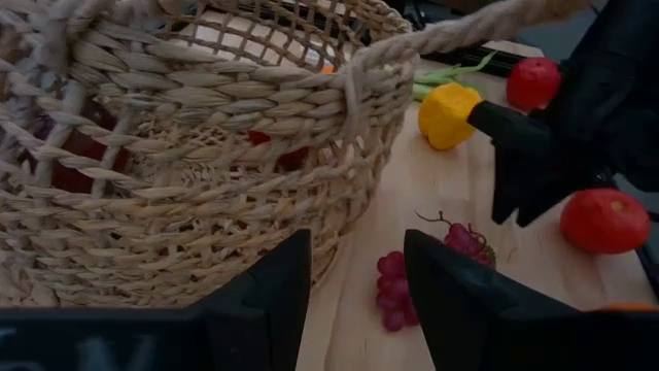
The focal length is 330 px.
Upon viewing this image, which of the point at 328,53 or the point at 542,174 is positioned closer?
the point at 542,174

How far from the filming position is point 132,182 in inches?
6.40

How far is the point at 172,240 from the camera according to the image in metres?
0.18

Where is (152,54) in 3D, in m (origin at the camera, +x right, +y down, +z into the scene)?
(-0.076, -0.057, 0.141)

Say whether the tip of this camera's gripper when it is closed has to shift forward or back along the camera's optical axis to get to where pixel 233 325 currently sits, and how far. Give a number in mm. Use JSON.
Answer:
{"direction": "back", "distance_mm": 66}

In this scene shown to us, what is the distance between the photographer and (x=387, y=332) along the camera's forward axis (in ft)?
0.98

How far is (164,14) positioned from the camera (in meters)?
0.13

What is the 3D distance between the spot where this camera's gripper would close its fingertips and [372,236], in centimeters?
25.7

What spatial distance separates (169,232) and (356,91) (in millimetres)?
125

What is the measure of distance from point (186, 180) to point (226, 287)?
0.411ft

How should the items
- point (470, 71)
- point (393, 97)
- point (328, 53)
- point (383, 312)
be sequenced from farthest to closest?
point (470, 71) > point (328, 53) > point (383, 312) > point (393, 97)

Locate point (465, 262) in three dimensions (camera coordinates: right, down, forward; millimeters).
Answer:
(32, 18, 80)

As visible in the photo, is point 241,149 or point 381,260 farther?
point 381,260

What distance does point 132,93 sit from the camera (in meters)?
0.15

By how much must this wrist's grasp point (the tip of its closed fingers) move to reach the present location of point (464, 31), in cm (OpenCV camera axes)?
(4.2, -8.1, 2.1)

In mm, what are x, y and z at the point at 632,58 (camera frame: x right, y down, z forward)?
(209, -90, 229)

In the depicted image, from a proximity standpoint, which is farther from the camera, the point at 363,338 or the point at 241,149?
the point at 363,338

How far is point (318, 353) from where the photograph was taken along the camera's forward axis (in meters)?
0.28

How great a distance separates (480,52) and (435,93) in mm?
336

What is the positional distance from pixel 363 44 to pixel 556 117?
17.6 cm

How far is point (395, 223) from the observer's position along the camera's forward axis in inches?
14.94

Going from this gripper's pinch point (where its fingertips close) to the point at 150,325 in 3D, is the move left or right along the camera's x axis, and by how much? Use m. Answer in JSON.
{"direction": "left", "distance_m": 0.029}

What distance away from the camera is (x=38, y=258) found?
0.664 feet

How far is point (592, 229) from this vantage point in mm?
358

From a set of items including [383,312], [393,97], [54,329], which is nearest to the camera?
[54,329]

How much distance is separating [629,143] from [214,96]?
282mm

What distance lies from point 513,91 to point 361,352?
1.711 ft
